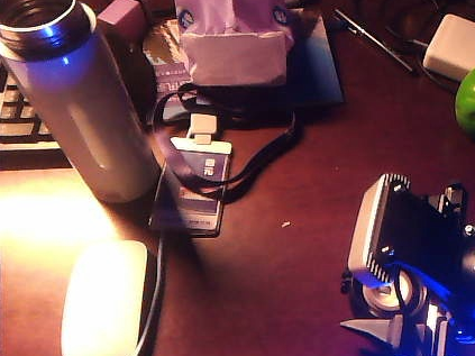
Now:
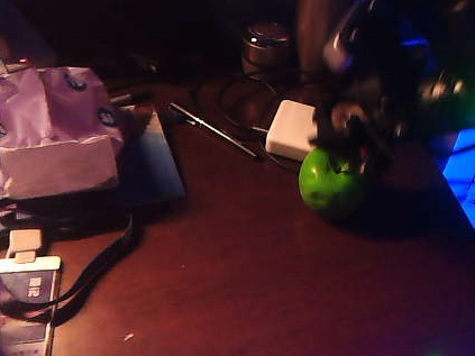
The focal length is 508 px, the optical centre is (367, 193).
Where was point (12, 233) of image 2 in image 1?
[193, 116]
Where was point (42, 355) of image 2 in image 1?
[212, 227]
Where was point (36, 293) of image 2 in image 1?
[210, 172]
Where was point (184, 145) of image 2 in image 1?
[344, 53]
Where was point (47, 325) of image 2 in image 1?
[218, 202]
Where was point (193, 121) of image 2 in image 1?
[355, 30]
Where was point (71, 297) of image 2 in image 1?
[239, 180]
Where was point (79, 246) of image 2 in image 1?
[247, 136]
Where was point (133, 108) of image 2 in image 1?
[301, 11]
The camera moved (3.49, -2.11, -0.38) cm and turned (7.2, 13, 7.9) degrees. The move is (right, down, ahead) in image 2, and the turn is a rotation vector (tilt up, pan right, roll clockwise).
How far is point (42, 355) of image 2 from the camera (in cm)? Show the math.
In image 1: (212, 227)
Lens distortion: small
Corrected for the turn = (212, 227) rotated by (-7.2, -13, -7.9) degrees = (81, 332)
Disparity in x = 81 − 42 = 39 px
Pixels from centre = 81 − 367 = -286 px
Depth = (focal length × move right − pixels from centre × move ahead) ÷ disparity = (508 × 3.49 − (-286) × (-0.38)) ÷ 39 = (1772.92 − 108.68) ÷ 39 = 1664.24 ÷ 39 = 42.7 cm
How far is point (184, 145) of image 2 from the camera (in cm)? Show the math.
In image 1: (344, 53)
Lens distortion: small
Corrected for the turn = (344, 53) rotated by (-7.2, -13, -7.9) degrees = (212, 128)
Disparity in x = 212 − 184 = 28 px
Pixels from centre = 212 − 367 = -155 px
Depth = (focal length × move right − pixels from centre × move ahead) ÷ disparity = (508 × 3.49 − (-155) × (-0.38)) ÷ 28 = (1772.92 − 58.9) ÷ 28 = 1714.02 ÷ 28 = 61.2 cm
